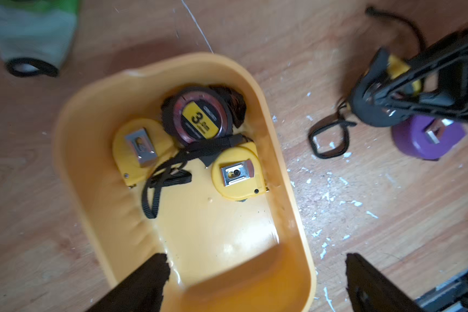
From this vantage point, how far off is the storage box at (88, 198)? Report lengths in cm. Use a full sentence.
Answer:
The range from the camera to the storage box at (88, 198) is 14.8 centimetres.
Could you work out how far sideways the hand has to go to line up with the storage box at (88, 198)? Report lengths in cm. Use a full sentence.
Answer:
The left-right offset of the storage box at (88, 198) with respect to the end effector is 13.3 centimetres left.
